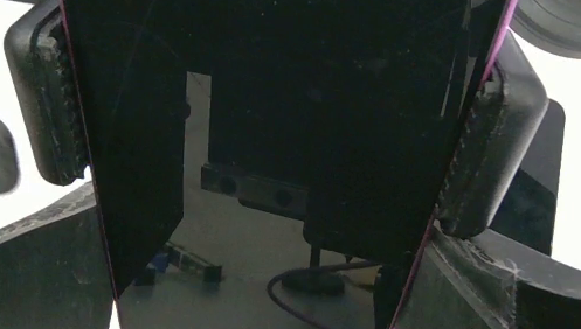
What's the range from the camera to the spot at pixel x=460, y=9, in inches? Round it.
3 inches
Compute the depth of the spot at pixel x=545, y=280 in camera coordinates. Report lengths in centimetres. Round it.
8 centimetres
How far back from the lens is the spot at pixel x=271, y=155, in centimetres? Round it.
9 centimetres
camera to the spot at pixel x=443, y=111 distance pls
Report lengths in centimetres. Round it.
8 centimetres
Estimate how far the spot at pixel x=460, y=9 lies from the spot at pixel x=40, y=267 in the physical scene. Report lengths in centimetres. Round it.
8 centimetres
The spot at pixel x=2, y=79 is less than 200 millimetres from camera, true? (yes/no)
No
